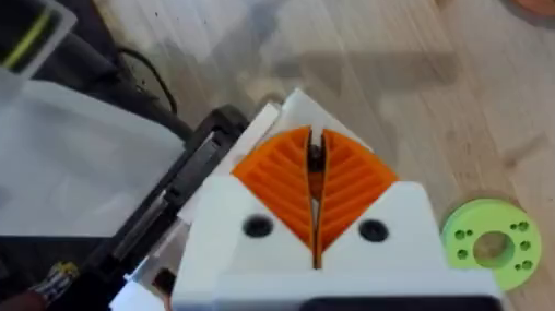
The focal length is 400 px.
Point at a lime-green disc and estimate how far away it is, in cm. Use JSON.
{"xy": [485, 216], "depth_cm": 36.3}
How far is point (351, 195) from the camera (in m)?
0.15
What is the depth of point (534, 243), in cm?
36.3
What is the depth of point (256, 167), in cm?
16.8
